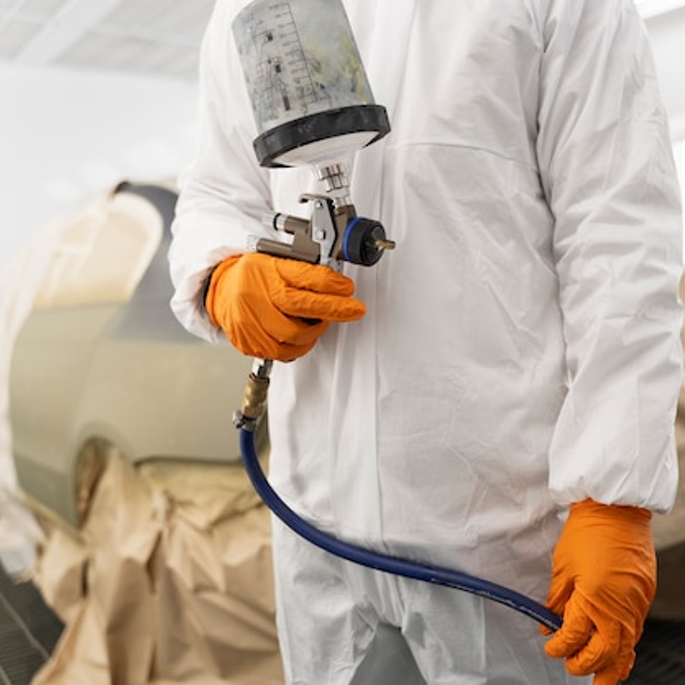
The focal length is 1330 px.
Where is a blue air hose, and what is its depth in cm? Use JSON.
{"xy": [383, 559], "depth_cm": 126.9}
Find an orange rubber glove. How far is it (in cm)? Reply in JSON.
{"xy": [278, 304], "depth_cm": 126.1}
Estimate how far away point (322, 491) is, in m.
1.306
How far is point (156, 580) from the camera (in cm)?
181.3
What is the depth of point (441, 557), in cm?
127.5
